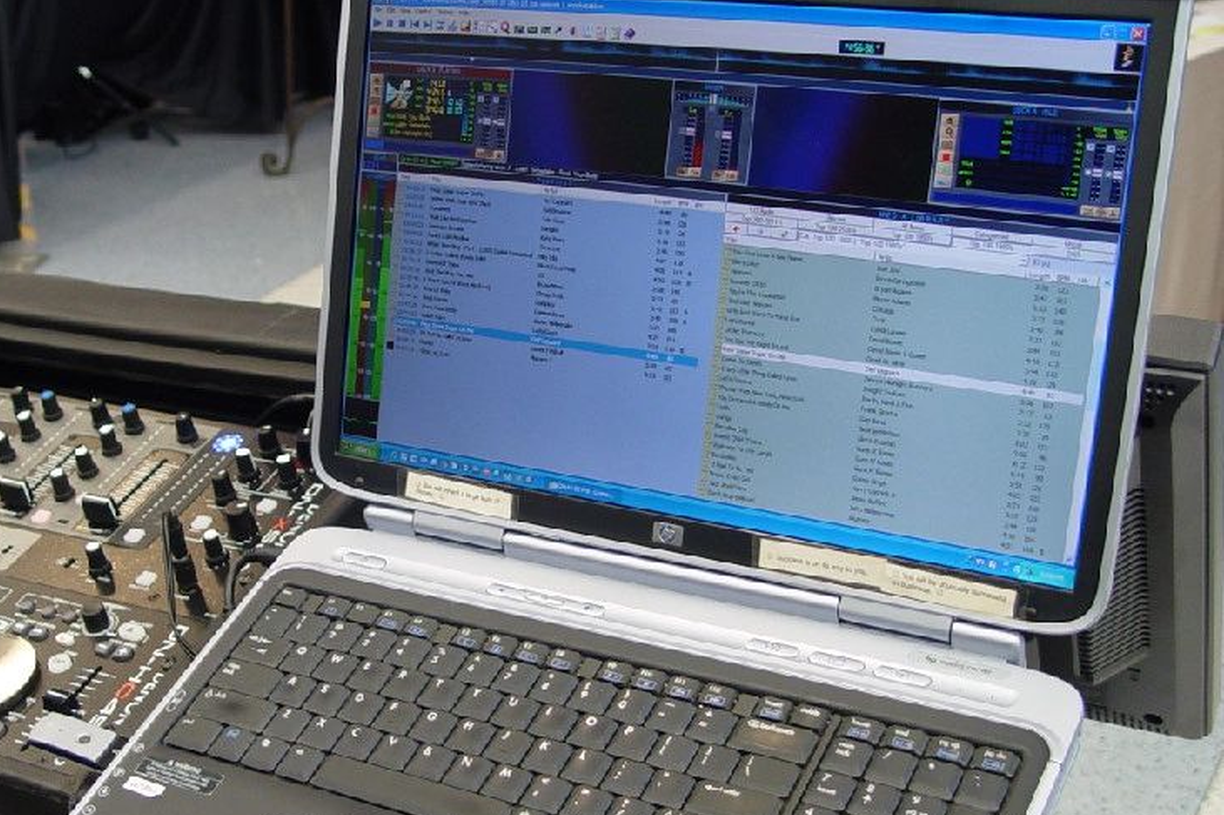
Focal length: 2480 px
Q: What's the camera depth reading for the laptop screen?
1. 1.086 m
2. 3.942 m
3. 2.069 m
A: 1. 1.086 m
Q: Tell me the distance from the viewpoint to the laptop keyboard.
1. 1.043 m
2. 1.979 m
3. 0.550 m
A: 1. 1.043 m
